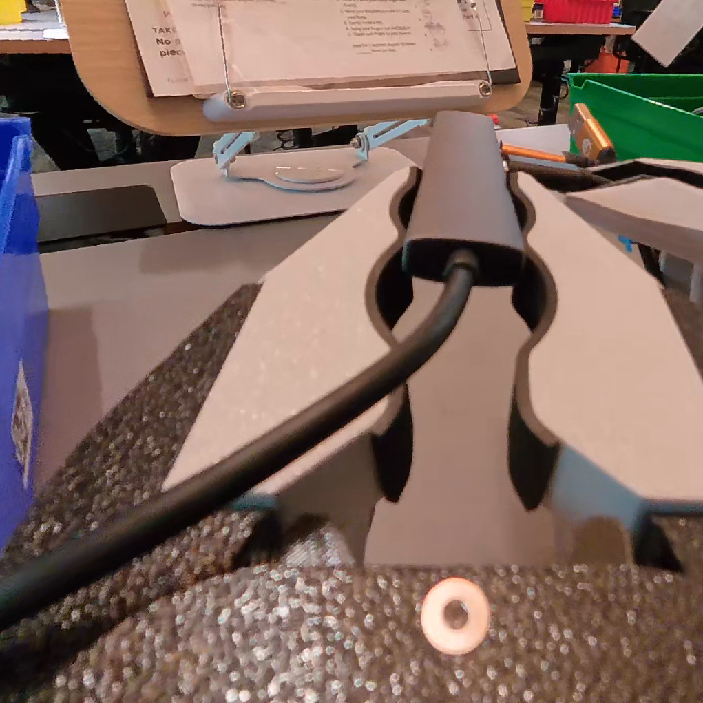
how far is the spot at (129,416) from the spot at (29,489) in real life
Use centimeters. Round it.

18cm

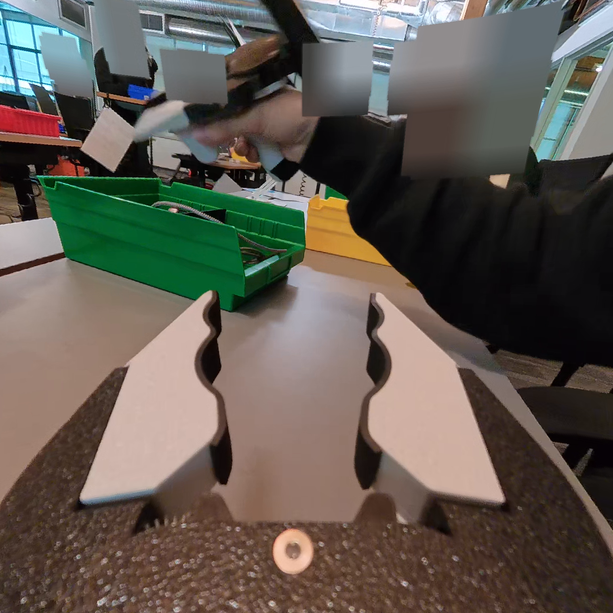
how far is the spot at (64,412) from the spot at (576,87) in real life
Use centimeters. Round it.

569cm

